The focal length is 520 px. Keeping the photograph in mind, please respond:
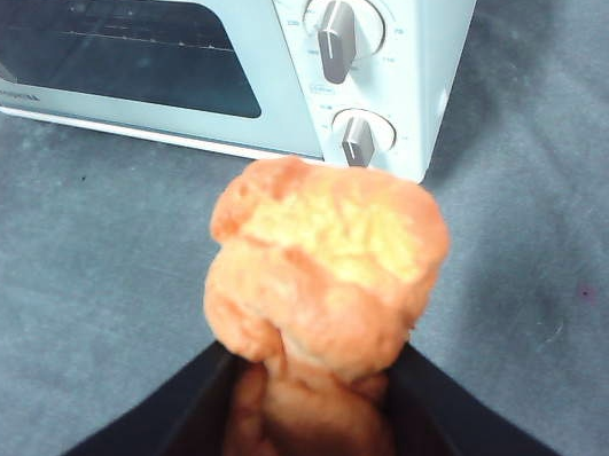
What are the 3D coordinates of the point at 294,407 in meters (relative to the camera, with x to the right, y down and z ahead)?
(-0.002, 0.032, 0.093)

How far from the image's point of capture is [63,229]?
0.415 meters

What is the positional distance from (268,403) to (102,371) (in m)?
0.291

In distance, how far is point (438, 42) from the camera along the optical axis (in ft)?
0.858

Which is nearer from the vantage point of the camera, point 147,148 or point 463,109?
point 463,109

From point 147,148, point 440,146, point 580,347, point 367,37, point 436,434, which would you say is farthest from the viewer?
point 147,148

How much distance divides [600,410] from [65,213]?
15.51 inches

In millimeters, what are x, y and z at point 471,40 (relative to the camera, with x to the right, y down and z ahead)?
(132, -148, 408)

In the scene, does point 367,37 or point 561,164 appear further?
point 561,164

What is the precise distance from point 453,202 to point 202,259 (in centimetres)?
18.0

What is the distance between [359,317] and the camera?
88 millimetres

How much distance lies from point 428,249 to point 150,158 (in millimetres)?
373

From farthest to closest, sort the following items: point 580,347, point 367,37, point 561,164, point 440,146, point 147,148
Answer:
point 147,148 → point 440,146 → point 561,164 → point 580,347 → point 367,37

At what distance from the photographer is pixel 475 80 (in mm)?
389

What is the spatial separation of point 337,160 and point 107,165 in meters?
0.217

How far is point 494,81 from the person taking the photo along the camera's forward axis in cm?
38.4

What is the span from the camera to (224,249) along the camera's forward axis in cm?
10.2

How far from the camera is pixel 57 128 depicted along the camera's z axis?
0.471 m

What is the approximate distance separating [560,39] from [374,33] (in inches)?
9.48

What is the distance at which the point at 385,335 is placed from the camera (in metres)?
0.090

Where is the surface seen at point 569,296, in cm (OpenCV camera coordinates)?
(15.4, 4.0, 30.2)

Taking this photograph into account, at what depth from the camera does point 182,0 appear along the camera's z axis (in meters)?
0.249

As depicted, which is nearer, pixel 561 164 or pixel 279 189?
pixel 279 189
